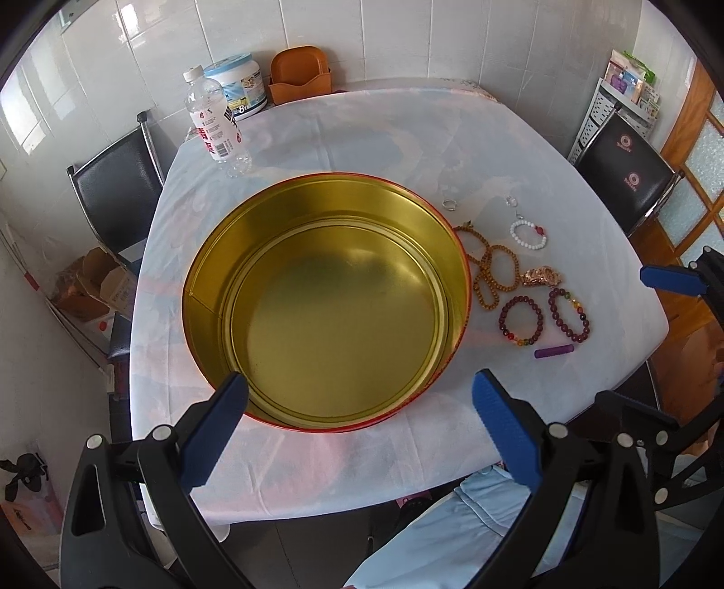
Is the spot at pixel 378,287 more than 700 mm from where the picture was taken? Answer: No.
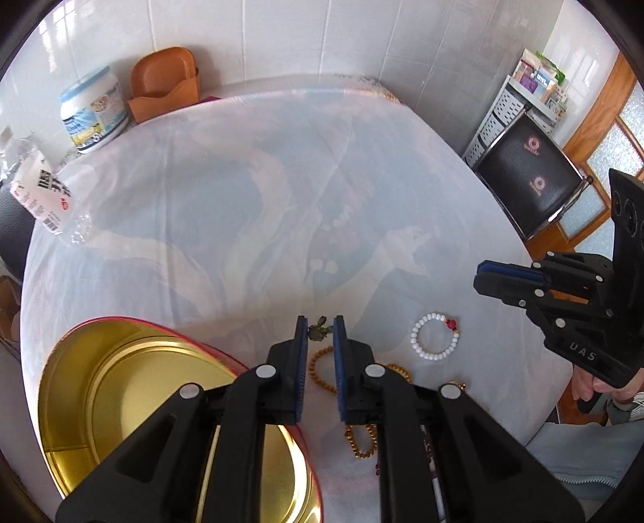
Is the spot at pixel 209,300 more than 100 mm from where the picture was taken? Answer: Yes.
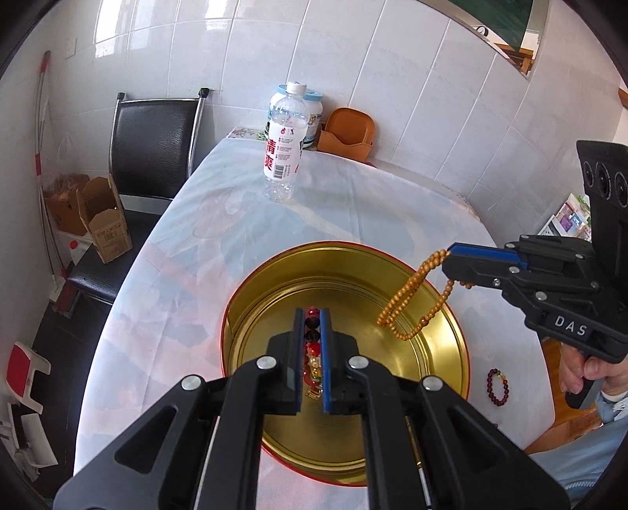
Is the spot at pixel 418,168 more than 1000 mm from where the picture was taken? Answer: No.
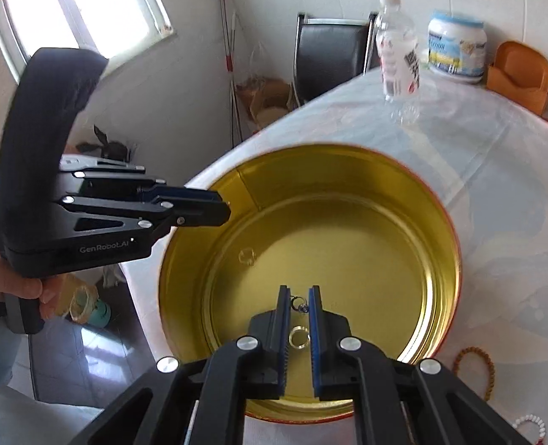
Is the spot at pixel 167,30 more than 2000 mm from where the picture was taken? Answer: No.
